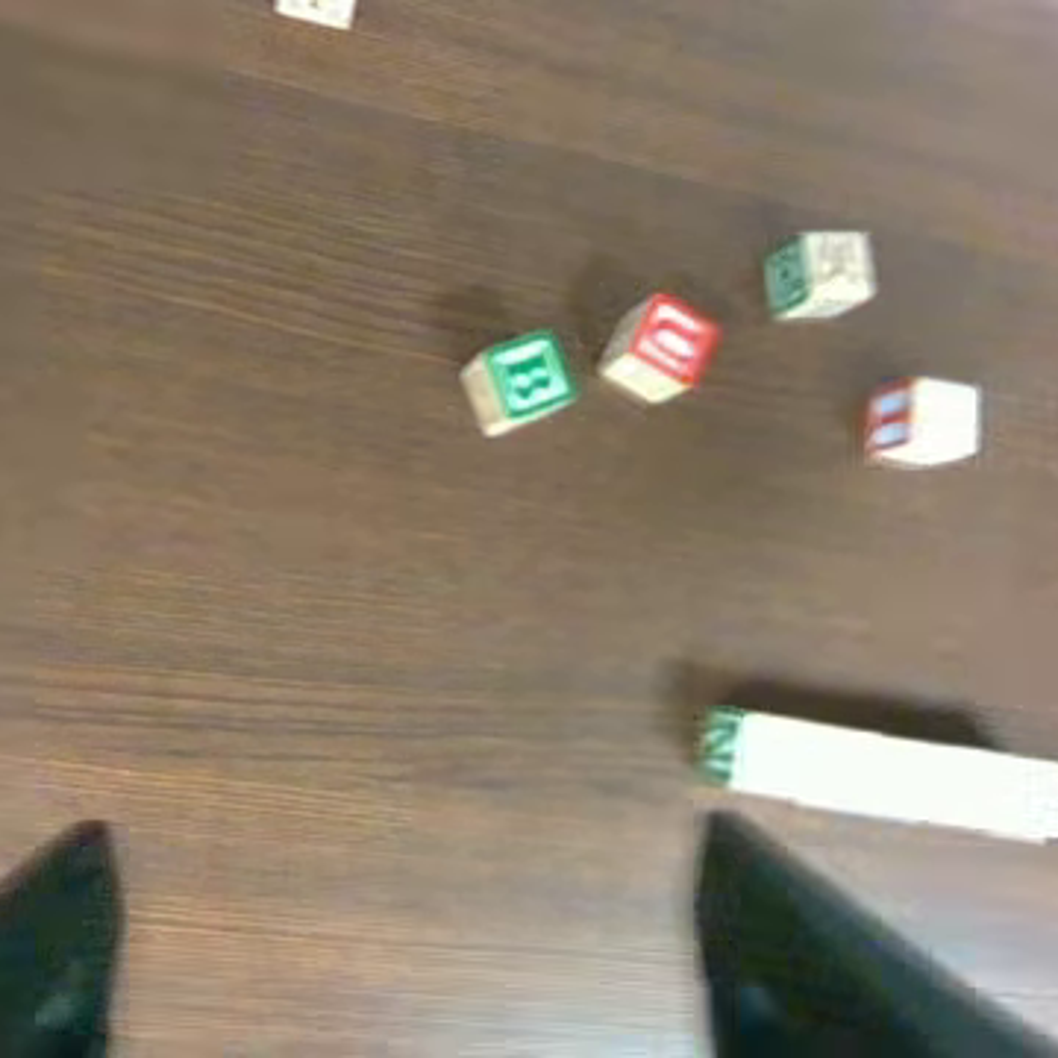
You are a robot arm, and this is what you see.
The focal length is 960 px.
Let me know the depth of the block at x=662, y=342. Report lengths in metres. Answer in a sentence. The depth of the block at x=662, y=342 is 0.385 metres.
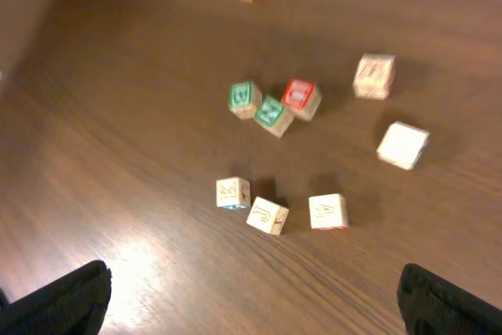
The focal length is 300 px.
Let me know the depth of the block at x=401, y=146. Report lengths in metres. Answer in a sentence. The depth of the block at x=401, y=146 is 0.271 metres.
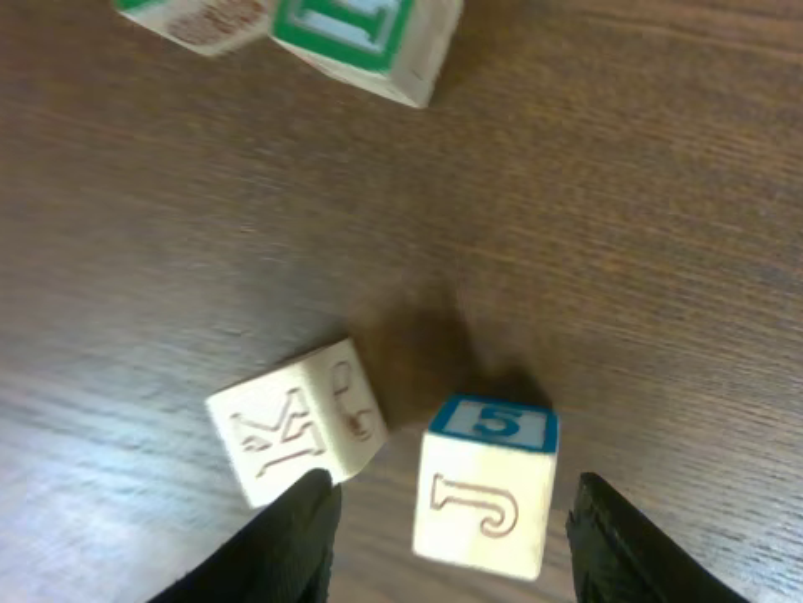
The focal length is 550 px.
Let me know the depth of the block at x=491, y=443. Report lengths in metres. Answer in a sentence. The depth of the block at x=491, y=443 is 0.119 metres.
